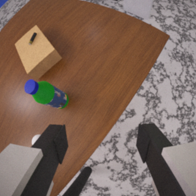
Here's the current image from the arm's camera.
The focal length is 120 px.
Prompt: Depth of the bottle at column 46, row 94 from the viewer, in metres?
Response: 0.25 m.

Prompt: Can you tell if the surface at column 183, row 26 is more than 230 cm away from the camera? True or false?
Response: False.

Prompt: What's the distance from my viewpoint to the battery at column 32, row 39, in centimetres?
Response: 36 cm.

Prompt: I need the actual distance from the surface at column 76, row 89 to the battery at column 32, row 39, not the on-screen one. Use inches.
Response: 10 in.

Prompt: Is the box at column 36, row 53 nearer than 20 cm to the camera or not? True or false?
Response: False.

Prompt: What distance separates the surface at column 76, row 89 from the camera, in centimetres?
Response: 37 cm.

